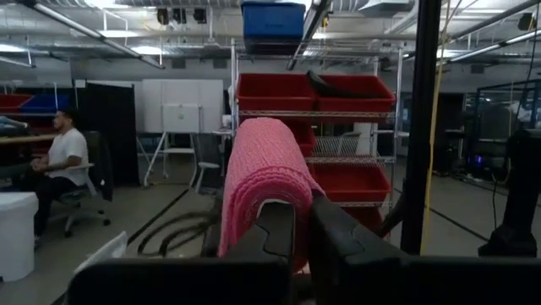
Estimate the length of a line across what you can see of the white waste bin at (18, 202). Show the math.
Real span: about 63.6 cm
Opposite edges: (19, 192), (19, 279)
Apparent span = 279 - 192 = 87 px
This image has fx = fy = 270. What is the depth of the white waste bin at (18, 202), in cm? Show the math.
Distance = focal length * real span / apparent span = 270 * 63.6 / 87 = 197.4 cm
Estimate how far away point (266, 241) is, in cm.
6.5
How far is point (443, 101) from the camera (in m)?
5.357
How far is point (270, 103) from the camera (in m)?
1.893
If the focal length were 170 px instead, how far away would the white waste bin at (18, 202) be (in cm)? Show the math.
Distance = focal length * real span / apparent span = 170 * 63.6 / 87 = 124.3 cm
